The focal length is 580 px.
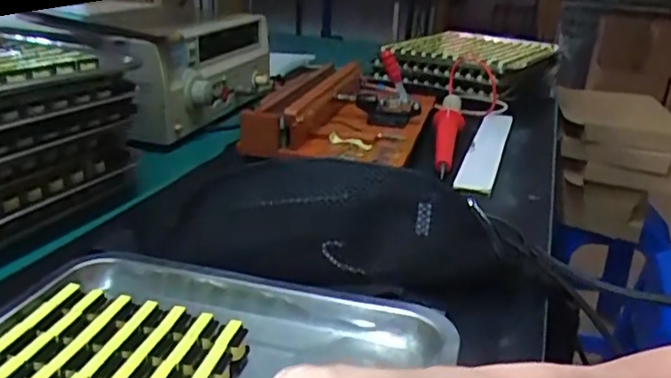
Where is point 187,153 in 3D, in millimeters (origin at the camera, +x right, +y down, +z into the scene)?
(-183, -45, 719)

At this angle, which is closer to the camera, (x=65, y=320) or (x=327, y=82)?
(x=65, y=320)

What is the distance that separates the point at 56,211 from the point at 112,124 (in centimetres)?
9.6

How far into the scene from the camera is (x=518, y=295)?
1.488ft

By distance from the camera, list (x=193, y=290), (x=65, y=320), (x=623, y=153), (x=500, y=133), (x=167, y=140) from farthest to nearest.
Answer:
(x=623, y=153) → (x=500, y=133) → (x=167, y=140) → (x=193, y=290) → (x=65, y=320)

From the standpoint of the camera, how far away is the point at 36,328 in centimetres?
37.1

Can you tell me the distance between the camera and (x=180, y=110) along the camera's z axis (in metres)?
0.733

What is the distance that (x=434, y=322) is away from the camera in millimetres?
391

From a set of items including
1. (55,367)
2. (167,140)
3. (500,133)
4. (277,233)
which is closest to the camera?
(55,367)

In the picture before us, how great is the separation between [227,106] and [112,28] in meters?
0.180

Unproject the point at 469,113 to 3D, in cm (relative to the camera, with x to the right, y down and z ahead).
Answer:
(19.4, -11.0, 84.5)

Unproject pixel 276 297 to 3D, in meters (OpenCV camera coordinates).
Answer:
(-0.043, 0.079, 0.424)

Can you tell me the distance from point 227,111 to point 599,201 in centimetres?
80.6

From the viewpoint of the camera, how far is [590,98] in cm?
143.5

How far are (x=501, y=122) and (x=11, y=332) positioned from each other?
68.1cm

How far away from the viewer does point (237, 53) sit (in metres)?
0.789

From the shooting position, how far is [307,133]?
686 mm

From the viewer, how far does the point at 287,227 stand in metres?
0.515

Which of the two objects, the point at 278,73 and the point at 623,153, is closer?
the point at 278,73

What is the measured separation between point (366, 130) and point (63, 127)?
34.8cm

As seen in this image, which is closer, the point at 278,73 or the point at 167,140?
the point at 167,140

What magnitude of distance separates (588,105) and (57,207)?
50.50 inches

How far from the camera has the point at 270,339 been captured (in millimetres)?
408
